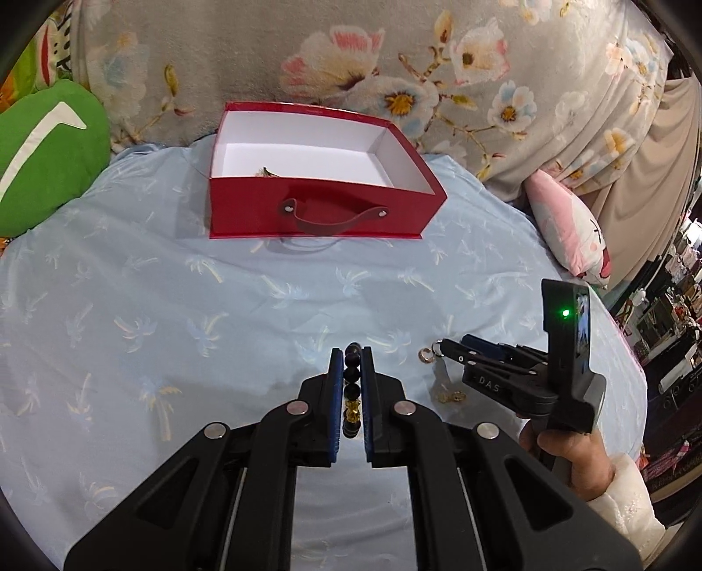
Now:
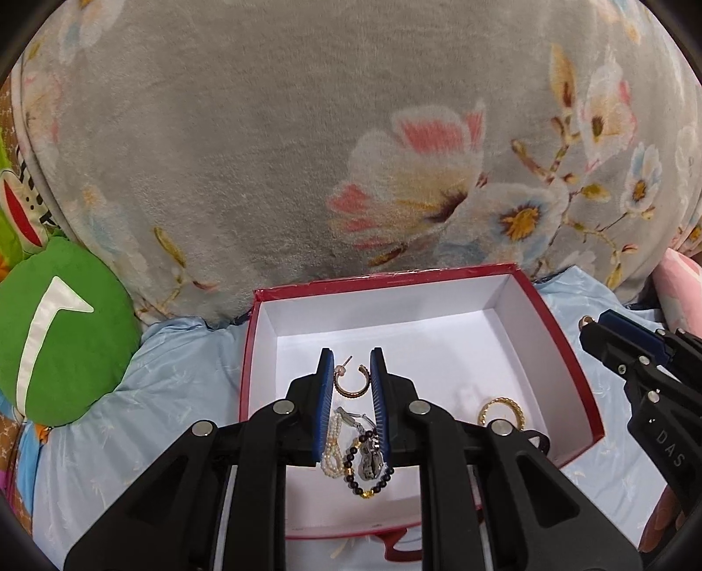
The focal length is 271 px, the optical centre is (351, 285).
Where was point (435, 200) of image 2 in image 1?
[344, 76]
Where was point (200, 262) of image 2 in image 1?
[188, 92]
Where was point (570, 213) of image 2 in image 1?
[441, 110]
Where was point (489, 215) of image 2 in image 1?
[377, 94]
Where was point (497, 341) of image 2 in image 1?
[374, 168]
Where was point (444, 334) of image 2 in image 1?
[337, 156]
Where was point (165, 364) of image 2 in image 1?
[134, 166]
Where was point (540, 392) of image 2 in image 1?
hidden
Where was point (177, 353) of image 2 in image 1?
[146, 158]
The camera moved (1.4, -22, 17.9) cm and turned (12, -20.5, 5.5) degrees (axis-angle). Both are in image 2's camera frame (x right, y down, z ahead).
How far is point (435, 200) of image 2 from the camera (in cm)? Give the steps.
In image 1: (344, 76)
Lens distortion: too large to triangulate
Depth ≈ 29.0 cm
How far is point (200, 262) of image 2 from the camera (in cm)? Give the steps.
In image 1: (188, 92)
Lens distortion: too large to triangulate
Depth ≈ 32.1 cm
